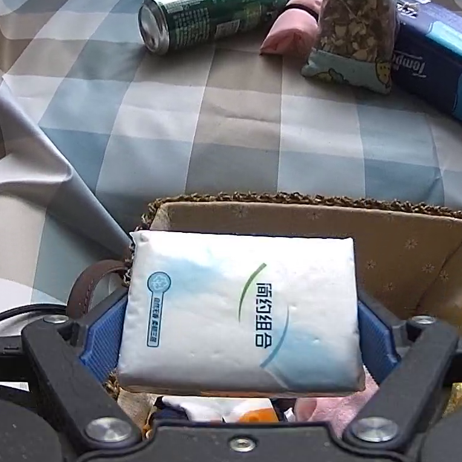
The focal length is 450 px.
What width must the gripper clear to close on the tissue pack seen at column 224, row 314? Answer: Approx. 0.063 m.
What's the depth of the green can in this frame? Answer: Approx. 0.374 m.
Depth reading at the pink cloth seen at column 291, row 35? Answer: Approx. 0.384 m.
